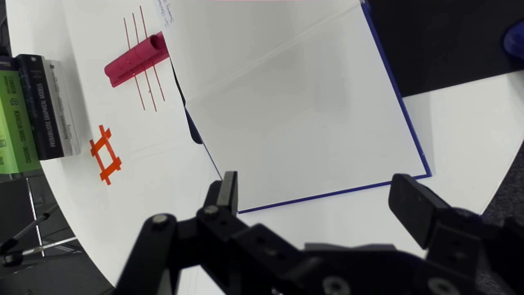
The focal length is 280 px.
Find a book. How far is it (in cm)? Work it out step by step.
Location: (39, 103)
Endpoints: (28, 54), (51, 158)
Size in the image = √((51 − 28)² + (158 − 54)²) = 107 px
True size ≈ 23.7 cm
Distance from the camera = focal length × true size ÷ size in the image = 280 × 23.7 ÷ 107 = 62.0 cm
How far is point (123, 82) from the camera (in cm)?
55.2
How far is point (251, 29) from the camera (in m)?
0.32
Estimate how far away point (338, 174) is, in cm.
32.2
